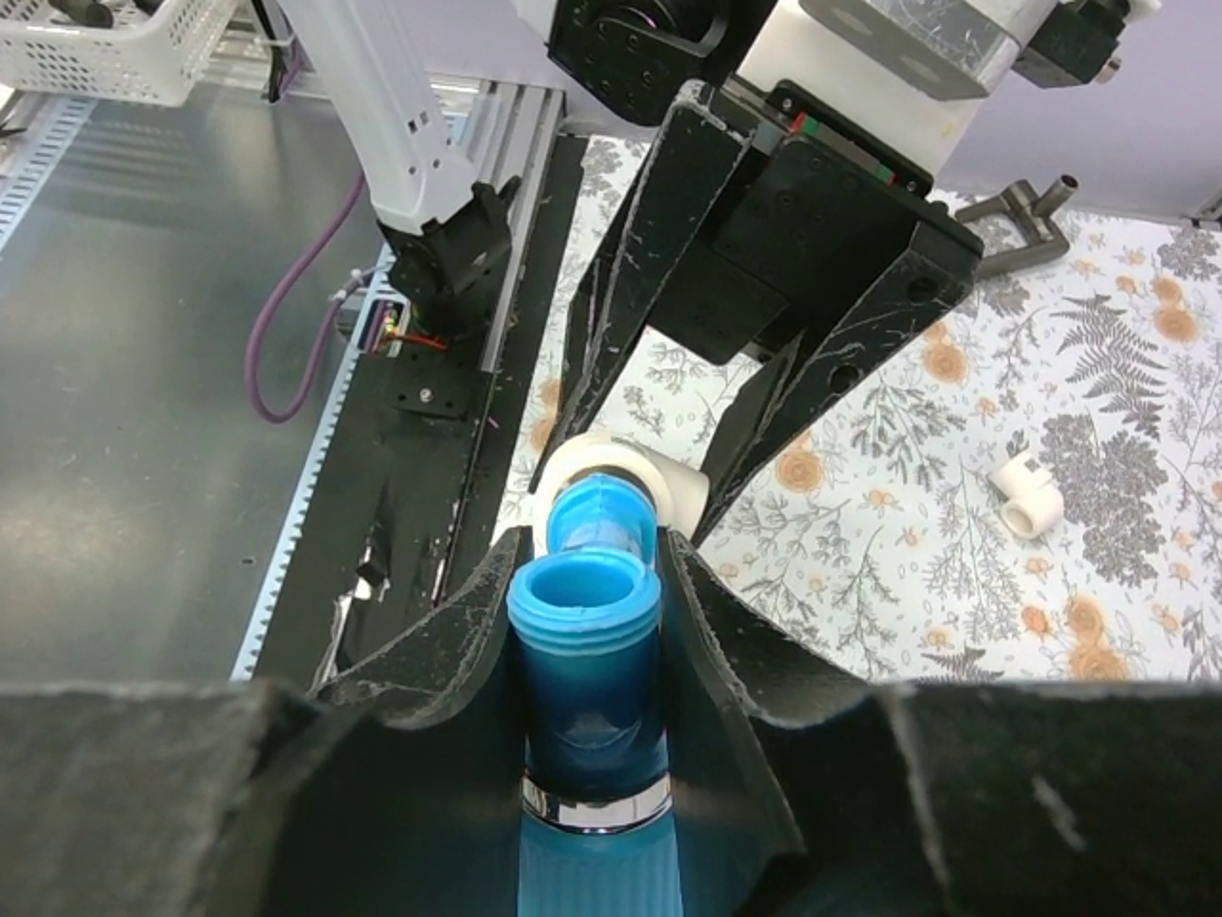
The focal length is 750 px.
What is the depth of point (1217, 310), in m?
0.71
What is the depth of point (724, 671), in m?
0.08
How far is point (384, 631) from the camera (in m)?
0.54
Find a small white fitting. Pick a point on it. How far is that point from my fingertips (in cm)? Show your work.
Where the fingertips would meet: pixel (597, 549), depth ≈ 14.9 cm
Small white fitting: pixel (1032, 501), depth ≈ 57.5 cm
Ahead = object depth - fingertip depth = 57.5 - 14.9 = 42.6 cm
Right of the fingertips ≈ 33.1 cm
Down from the fingertips ≈ 1.4 cm
Straight-line distance = √(ahead² + right² + down²) = √(42.6² + 33.1² + 1.4²) = 54.0 cm
